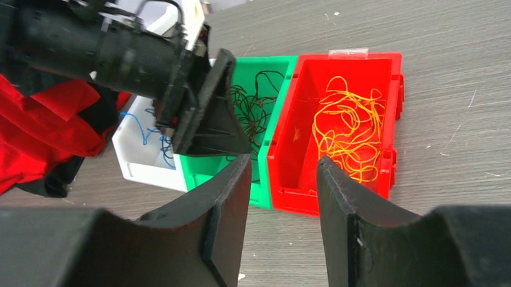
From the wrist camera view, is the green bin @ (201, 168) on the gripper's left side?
yes
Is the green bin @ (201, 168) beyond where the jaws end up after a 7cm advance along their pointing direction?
yes
